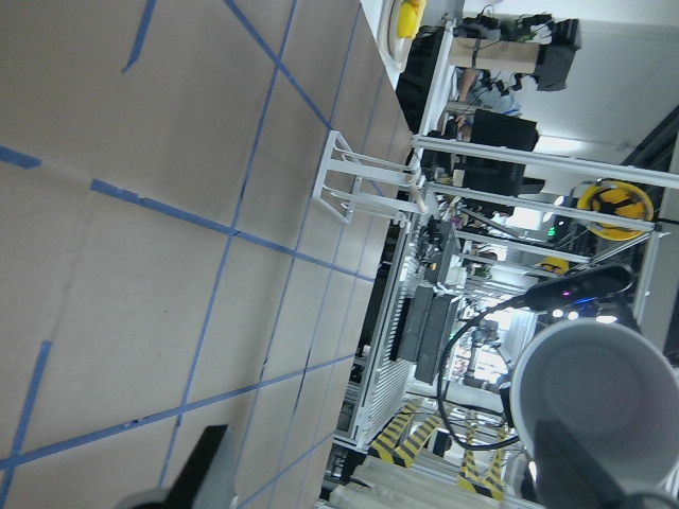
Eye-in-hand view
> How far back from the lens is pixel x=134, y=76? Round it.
43 cm.
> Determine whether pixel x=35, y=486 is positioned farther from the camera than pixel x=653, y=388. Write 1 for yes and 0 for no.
1
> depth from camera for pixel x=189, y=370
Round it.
64 cm.
